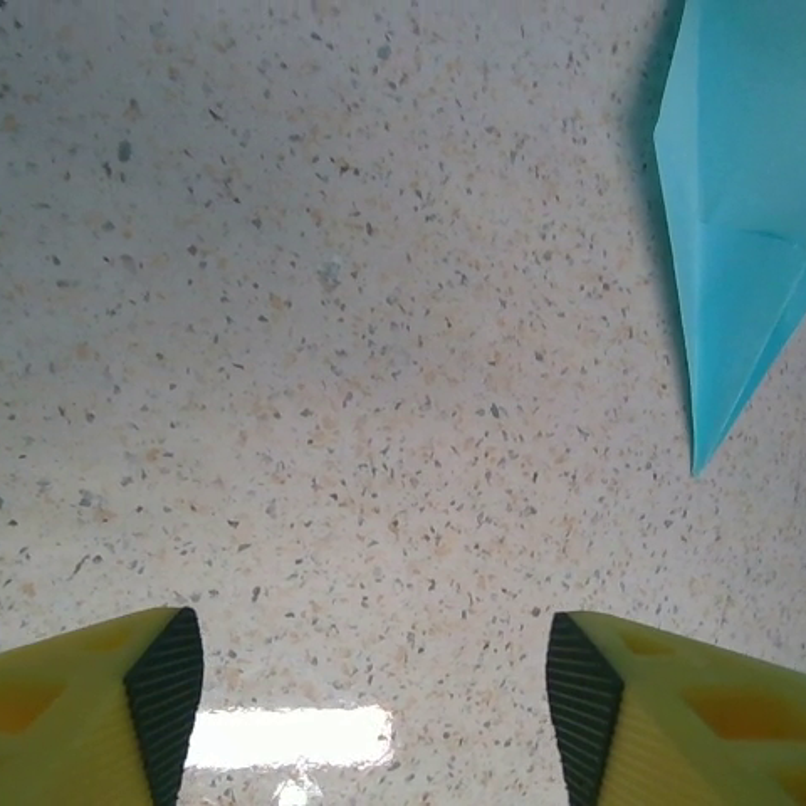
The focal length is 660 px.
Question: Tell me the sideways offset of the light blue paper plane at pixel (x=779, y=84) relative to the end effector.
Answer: right: 14.9cm

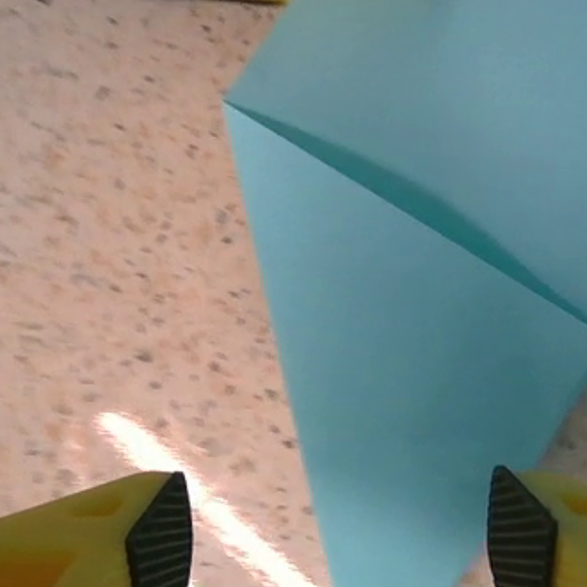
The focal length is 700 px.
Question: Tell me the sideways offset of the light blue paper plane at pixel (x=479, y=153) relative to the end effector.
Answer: right: 3.1cm

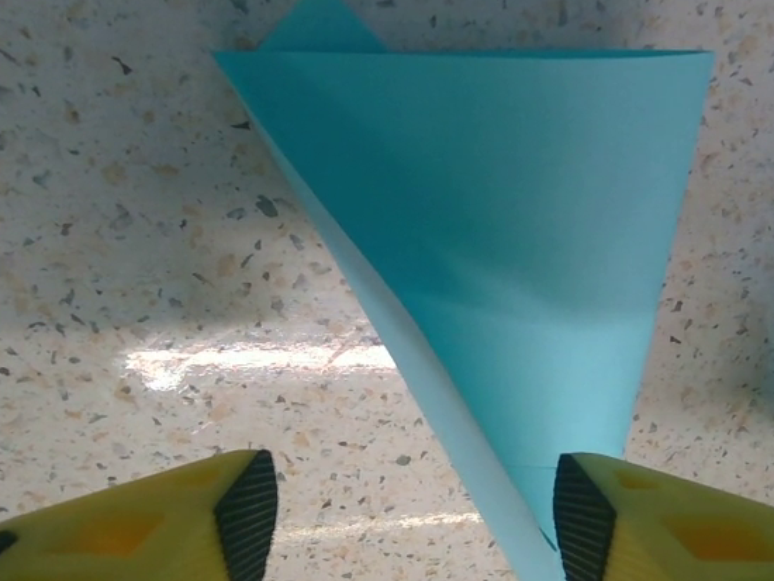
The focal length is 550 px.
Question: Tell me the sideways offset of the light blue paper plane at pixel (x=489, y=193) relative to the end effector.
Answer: right: 1.5cm

